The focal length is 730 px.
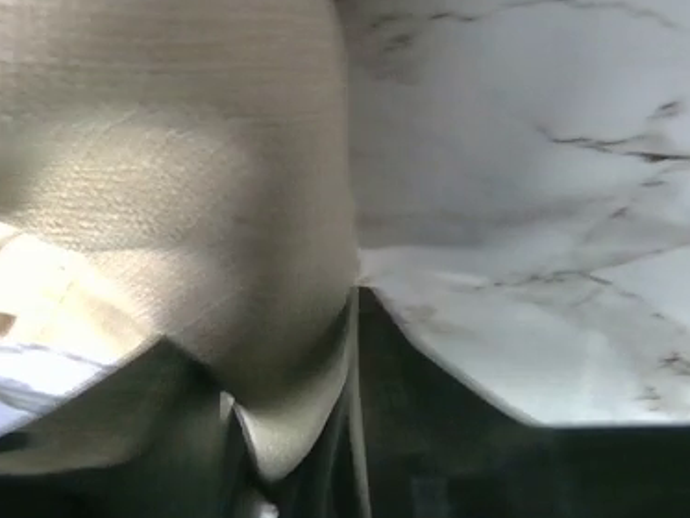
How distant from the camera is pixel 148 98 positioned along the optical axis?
3.13 inches

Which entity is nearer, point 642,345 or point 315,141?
point 315,141

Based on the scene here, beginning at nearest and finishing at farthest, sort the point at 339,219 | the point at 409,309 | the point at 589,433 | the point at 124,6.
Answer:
1. the point at 589,433
2. the point at 124,6
3. the point at 339,219
4. the point at 409,309

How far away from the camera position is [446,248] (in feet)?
0.49

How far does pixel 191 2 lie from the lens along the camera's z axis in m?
0.08

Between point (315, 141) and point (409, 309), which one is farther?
point (409, 309)

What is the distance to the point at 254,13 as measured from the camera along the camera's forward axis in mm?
81

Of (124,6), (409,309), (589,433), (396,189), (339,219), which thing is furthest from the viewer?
(409,309)

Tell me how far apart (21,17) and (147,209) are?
29 mm

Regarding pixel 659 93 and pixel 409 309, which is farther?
pixel 409 309

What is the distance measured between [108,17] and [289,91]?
0.02 m

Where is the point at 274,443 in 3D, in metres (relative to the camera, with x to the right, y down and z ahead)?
(-0.014, 0.037, 0.150)

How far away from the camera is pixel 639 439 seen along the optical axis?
3.5cm

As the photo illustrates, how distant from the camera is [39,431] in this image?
80mm

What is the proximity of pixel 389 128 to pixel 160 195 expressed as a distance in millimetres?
45

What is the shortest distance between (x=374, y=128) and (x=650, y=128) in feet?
0.14

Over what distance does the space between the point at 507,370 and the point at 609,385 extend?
2.6cm

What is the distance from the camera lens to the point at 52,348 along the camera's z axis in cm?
39.1

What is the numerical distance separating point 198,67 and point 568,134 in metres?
0.06

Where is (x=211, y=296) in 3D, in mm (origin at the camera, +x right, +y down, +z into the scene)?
(-19, 5, 106)

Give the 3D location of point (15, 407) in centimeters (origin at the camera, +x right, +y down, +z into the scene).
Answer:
(-32.5, 14.6, 71.3)

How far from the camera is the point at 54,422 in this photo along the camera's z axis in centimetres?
8.3

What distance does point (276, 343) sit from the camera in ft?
0.39
